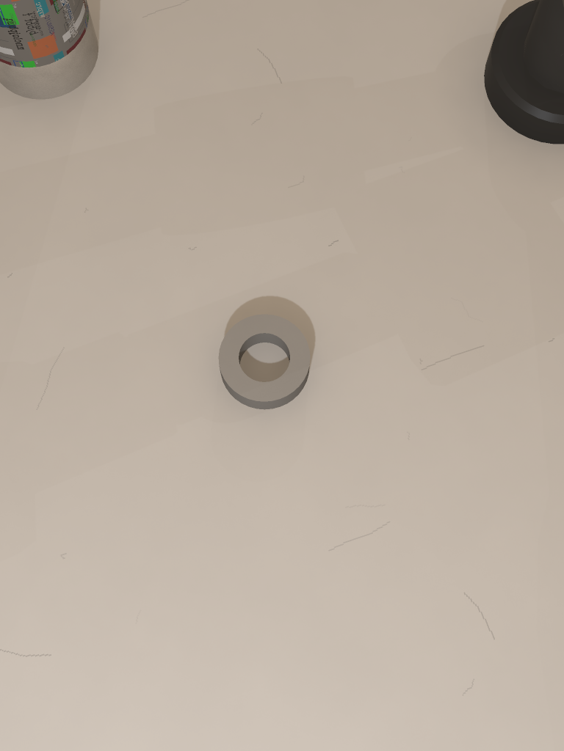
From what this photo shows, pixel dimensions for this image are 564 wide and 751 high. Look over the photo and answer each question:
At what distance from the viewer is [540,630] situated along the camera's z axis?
660mm

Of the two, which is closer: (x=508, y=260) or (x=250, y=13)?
(x=508, y=260)

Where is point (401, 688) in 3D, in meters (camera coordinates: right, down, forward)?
(0.070, 0.184, 0.651)

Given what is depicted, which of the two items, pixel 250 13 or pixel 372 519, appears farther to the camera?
pixel 250 13

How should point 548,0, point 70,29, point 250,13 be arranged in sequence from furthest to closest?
point 250,13 → point 70,29 → point 548,0

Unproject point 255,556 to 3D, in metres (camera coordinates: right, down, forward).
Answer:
(-0.016, 0.110, 0.673)

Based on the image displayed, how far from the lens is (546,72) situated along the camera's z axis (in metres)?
0.711

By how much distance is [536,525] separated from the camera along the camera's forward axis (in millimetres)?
678

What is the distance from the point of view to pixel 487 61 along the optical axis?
755 millimetres

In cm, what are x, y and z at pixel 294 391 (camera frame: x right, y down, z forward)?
(0.8, 1.0, 68.4)

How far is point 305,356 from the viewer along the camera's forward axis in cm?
68.9

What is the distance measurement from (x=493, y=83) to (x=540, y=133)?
0.150ft

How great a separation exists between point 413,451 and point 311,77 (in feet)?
0.892

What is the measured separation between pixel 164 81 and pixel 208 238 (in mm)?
122

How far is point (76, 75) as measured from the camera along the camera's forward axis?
2.463ft

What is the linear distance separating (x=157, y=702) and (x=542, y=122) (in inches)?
17.31

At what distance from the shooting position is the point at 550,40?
68.4 centimetres

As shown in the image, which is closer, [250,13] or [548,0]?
[548,0]

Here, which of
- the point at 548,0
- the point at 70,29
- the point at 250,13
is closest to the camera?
the point at 548,0

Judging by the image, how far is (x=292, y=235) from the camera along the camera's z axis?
732mm

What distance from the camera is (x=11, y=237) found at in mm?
732

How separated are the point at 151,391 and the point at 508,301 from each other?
0.238m

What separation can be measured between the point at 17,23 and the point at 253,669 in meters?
0.416
